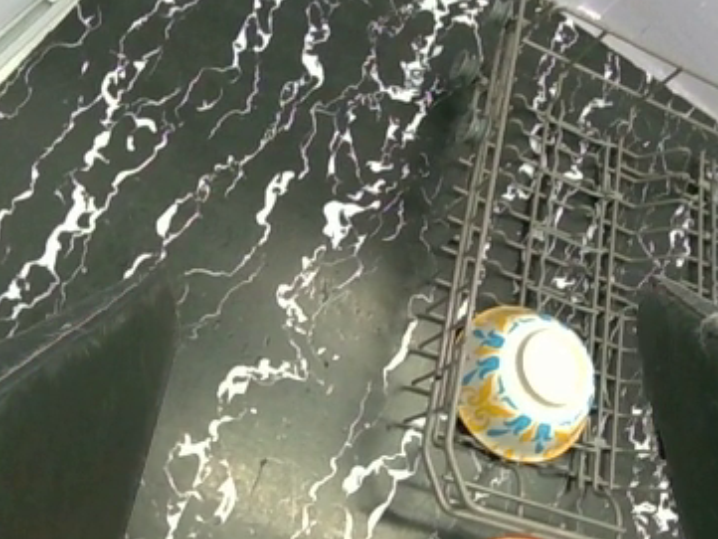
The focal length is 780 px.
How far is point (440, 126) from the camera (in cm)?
69.2
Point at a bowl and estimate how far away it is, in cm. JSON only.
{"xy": [528, 390], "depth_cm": 55.2}
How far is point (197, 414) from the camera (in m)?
0.52
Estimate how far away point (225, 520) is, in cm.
49.6
